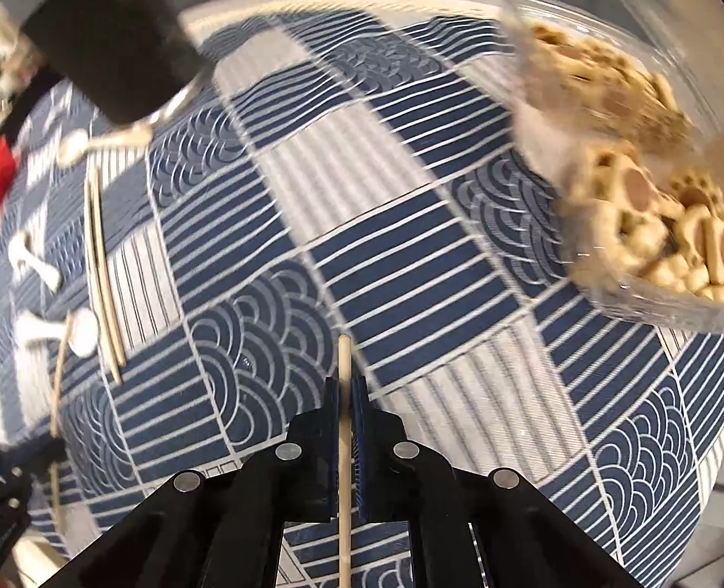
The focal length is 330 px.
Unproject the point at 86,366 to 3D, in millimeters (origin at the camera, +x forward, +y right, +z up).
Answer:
(147, -171, -44)

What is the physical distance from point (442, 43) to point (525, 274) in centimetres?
17.6

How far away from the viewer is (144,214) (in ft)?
0.551

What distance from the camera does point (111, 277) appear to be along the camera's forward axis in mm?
160

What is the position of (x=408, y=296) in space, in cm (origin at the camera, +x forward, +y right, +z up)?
(13.7, 2.0, -0.1)

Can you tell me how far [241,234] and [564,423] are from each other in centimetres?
17.6

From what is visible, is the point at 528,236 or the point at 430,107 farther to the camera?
the point at 430,107

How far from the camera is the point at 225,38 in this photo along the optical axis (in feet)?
0.712

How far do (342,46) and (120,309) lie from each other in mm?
231

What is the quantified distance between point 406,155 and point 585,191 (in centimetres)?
8.9

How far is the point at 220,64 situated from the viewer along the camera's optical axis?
0.663 ft

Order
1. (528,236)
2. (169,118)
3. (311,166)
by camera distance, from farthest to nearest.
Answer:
(169,118), (311,166), (528,236)

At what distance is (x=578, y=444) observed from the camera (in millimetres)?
111

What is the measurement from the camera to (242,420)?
130mm

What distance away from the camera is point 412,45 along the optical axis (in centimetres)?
18.1

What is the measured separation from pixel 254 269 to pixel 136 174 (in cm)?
13.3

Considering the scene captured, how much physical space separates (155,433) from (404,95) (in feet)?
0.764

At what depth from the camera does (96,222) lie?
17.4 centimetres

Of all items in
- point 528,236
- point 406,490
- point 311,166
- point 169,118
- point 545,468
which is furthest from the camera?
point 169,118

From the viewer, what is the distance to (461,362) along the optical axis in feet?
0.418

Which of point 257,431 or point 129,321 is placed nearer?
point 257,431

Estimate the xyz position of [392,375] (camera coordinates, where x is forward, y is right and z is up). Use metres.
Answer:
(0.129, 0.013, -0.033)

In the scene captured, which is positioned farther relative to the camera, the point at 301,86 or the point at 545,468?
the point at 301,86
